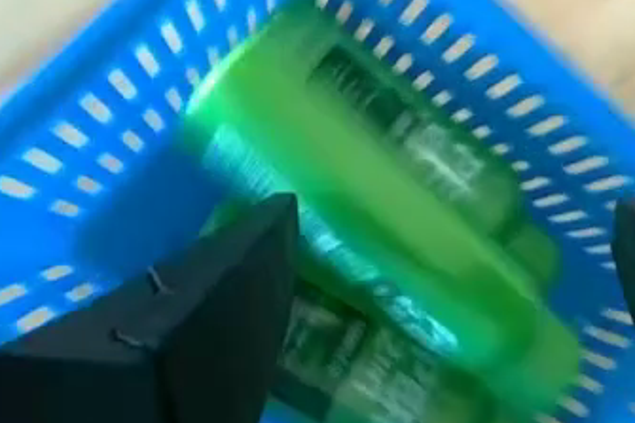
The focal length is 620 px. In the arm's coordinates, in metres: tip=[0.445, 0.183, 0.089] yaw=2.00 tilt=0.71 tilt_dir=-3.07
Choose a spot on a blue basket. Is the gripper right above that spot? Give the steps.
Blue basket: at (65, 196)
Spot straight below the gripper: (415, 248)
Gap right in the image: about -0.071 m
Gap up in the image: about 0.010 m
Image right, in the arm's axes = (cos(yaw), sin(yaw)) = (cos(2.00), sin(2.00)) = (-0.416, 0.909)
Image up, in the arm's axes = (-sin(yaw), cos(yaw)) = (-0.909, -0.416)
Move = gap right * image right + gap up * image up = -0.071 * (-0.416, 0.909) + 0.010 * (-0.909, -0.416) = (0.020, -0.069) m
Target = tip + move = (0.445, 0.183) + (0.020, -0.069) = (0.465, 0.114) m
Length of the move = sqrt(0.020^2 + (-0.069)^2) = 0.072 m
Lined up (within 0.02 m)? 0.072 >= 0.02, so no
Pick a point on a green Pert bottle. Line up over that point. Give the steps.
Green Pert bottle: at (378, 255)
Spot straight below the gripper: (415, 248)
Gap right in the image: about -0.007 m
Gap up in the image: about -0.001 m
Image right, in the arm's axes = (cos(yaw), sin(yaw)) = (cos(2.00), sin(2.00)) = (-0.416, 0.909)
Image up, in the arm's axes = (-sin(yaw), cos(yaw)) = (-0.909, -0.416)
Move = gap right * image right + gap up * image up = -0.007 * (-0.416, 0.909) + (-0.001) * (-0.909, -0.416) = (0.004, -0.006) m
Target = tip + move = (0.445, 0.183) + (0.004, -0.006) = (0.449, 0.177) m
Length of the move = sqrt(0.004^2 + (-0.006)^2) = 0.007 m
Lined up to begin with (within 0.02 m)? 0.007 < 0.02, so yes
